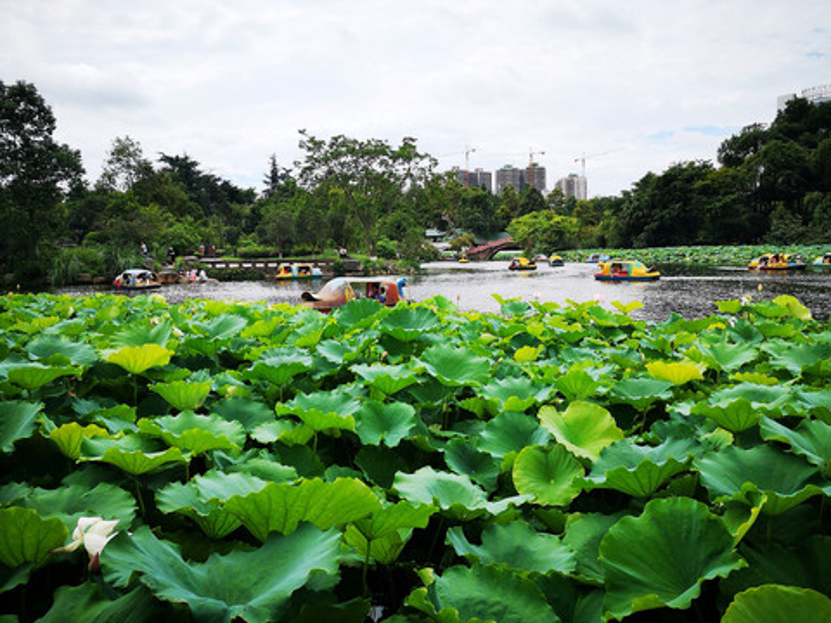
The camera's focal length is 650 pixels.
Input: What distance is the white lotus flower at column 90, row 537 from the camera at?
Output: Approximately 4.8 feet.
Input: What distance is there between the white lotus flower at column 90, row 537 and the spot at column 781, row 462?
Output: Roughly 5.9 feet in a straight line.
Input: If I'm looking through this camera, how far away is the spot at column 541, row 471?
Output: 6.6 feet, roughly.
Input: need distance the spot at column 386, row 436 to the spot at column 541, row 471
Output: Straight line: 1.7 feet.
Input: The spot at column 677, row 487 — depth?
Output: Roughly 5.9 feet from the viewpoint.
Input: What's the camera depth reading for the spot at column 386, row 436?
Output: The depth is 7.1 feet.
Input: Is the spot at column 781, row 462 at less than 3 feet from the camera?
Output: No
